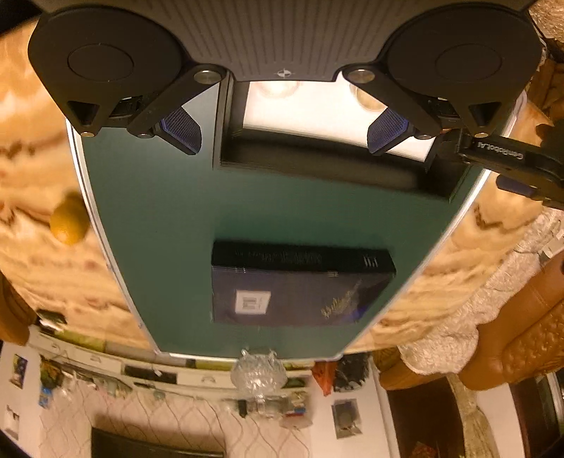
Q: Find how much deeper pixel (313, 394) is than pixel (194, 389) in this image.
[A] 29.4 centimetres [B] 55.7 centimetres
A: A
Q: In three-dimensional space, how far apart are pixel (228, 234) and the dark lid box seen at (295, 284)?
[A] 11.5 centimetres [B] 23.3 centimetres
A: A
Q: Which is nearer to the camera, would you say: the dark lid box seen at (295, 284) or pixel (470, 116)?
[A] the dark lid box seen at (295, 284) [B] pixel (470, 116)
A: B
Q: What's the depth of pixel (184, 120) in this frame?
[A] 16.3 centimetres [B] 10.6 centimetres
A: B
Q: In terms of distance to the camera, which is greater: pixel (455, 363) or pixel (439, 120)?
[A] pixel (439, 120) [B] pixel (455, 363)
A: B
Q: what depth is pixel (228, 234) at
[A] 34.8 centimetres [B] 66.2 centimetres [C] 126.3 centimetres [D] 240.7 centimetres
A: A
